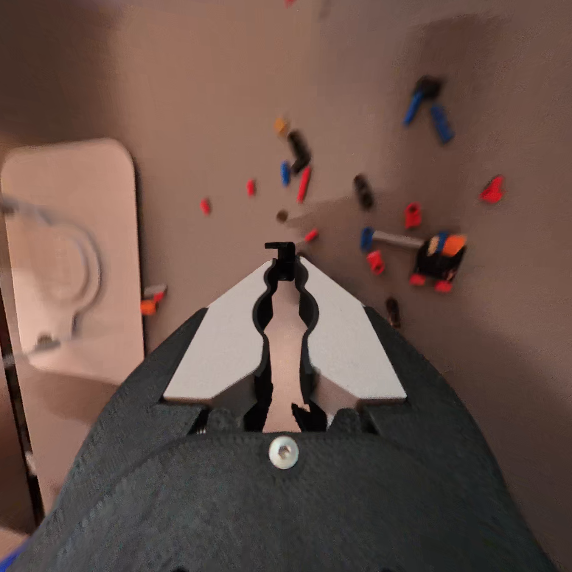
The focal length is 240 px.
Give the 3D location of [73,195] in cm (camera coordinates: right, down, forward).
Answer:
(-20.5, -8.7, 23.1)

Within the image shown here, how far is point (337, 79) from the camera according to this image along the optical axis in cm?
16.8

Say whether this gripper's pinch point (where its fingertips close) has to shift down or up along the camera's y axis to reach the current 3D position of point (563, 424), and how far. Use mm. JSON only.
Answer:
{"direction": "down", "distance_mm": 108}

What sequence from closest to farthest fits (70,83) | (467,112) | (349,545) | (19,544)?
(349,545), (467,112), (70,83), (19,544)

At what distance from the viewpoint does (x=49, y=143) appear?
0.768 ft

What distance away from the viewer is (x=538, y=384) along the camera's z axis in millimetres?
161

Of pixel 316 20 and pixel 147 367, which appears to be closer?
pixel 147 367

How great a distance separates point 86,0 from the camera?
0.674ft

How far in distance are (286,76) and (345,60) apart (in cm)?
4.2

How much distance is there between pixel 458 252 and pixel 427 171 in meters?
0.059

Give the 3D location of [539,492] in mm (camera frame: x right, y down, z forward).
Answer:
(178, 145, 168)

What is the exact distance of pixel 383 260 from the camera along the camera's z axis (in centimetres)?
17.6

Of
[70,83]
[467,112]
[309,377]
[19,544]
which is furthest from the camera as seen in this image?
[19,544]

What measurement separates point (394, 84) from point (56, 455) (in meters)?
0.501

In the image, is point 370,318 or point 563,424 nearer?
point 370,318

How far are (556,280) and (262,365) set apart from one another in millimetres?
197

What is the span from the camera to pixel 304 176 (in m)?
0.175

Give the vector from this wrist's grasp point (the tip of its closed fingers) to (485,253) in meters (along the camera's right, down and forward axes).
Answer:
(0.133, -0.006, 0.008)

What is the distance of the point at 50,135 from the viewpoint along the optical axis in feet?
0.763

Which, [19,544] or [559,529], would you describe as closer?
[559,529]

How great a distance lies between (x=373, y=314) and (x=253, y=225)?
0.442ft

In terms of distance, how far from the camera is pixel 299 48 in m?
0.171

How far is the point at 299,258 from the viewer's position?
5.22 inches

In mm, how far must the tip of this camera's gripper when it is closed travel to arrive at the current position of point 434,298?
109

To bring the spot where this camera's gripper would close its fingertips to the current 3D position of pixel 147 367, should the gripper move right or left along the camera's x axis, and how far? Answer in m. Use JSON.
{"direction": "left", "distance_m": 0.041}

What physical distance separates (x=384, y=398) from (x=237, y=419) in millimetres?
43

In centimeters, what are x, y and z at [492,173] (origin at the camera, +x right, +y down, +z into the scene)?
(13.2, -7.2, 15.3)
